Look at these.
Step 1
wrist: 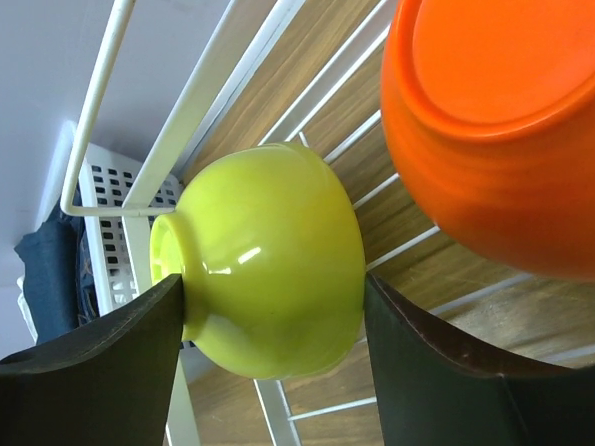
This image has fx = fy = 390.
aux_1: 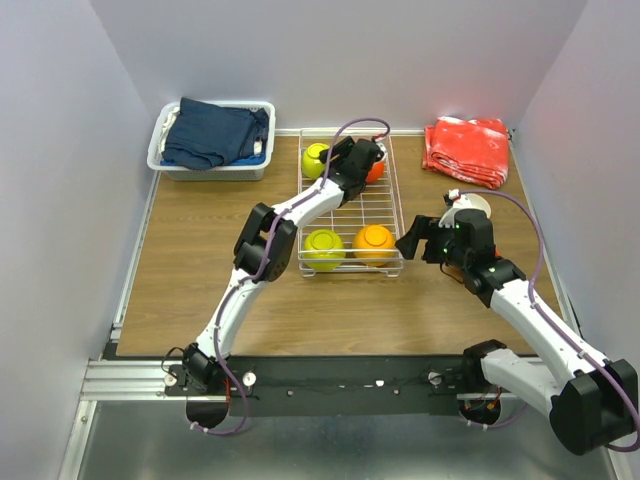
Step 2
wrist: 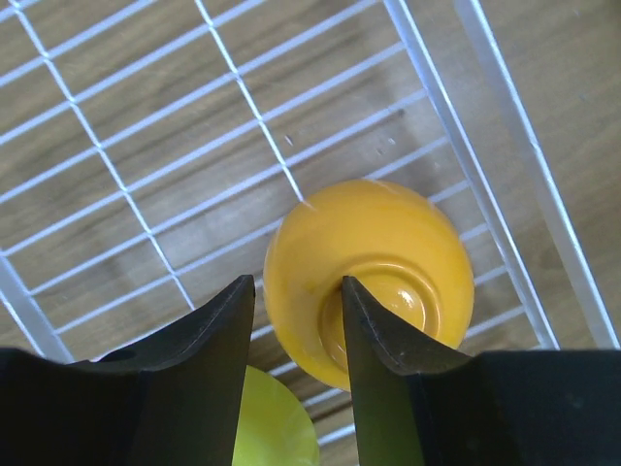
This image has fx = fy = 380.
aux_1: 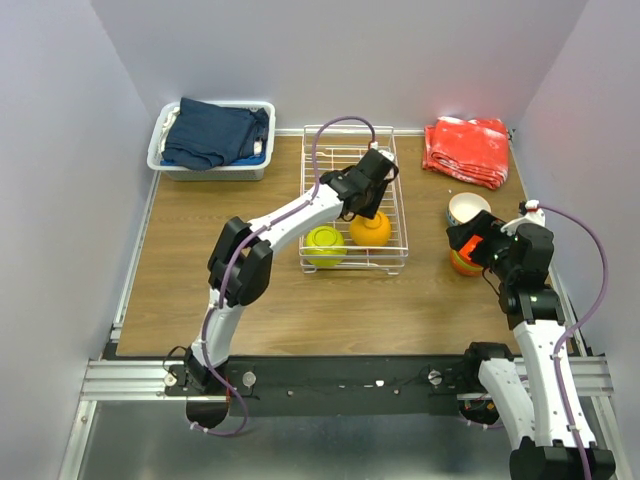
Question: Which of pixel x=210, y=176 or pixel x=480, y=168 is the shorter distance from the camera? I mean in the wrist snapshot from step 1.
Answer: Pixel x=480, y=168 is nearer the lens.

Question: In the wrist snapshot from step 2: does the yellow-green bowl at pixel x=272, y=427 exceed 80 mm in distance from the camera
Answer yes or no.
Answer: Yes.

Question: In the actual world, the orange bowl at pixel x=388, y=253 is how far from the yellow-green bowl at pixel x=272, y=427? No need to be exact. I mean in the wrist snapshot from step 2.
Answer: About 112 mm apart.

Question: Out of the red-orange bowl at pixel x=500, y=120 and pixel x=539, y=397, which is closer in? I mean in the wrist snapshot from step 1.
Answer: That would be pixel x=539, y=397.

